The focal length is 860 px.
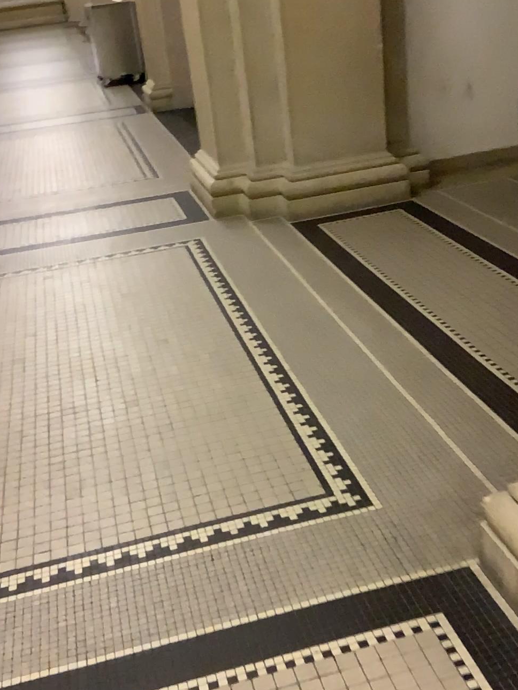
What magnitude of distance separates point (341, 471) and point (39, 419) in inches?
43.4

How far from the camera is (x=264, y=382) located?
9.75 ft

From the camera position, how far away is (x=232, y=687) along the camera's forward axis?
5.64ft

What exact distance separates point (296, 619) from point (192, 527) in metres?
0.46

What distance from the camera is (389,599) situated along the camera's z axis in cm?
191

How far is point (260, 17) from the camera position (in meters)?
4.58

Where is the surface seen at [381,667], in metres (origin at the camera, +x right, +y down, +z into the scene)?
(0.25, 0.65, 1.72)

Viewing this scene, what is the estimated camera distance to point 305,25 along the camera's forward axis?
14.7ft

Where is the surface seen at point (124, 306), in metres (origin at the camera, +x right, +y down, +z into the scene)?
(-0.60, -0.17, 3.83)

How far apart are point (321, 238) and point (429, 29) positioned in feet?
4.79

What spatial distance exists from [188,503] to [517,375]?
1.17 meters

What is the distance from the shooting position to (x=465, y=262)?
381cm

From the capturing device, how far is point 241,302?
3694 millimetres

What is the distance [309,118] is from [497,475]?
2914mm

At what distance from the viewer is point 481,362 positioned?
9.47 feet

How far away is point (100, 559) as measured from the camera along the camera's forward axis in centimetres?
216

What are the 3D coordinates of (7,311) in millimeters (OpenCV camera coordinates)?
(-1155, -157, 3956)

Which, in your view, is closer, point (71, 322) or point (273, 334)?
point (273, 334)

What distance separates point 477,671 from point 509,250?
255 cm
